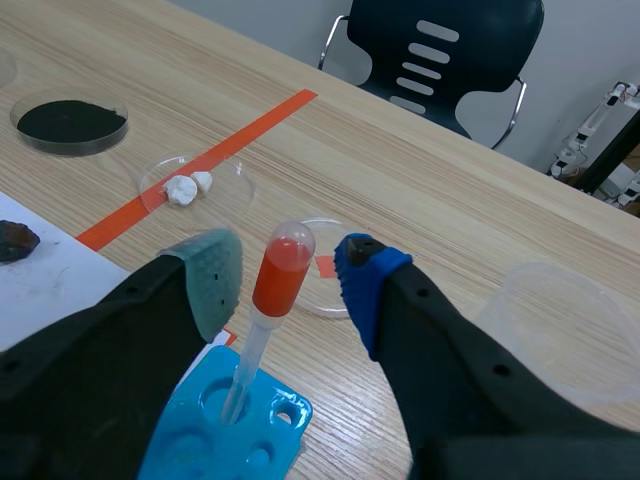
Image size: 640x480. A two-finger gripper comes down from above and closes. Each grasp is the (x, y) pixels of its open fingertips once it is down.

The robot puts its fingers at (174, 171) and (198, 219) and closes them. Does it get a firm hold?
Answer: Yes

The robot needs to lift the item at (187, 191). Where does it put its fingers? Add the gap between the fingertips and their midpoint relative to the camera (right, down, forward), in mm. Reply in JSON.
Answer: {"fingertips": [[169, 170], [192, 223]], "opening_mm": 64, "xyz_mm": [-116, -34, 313]}

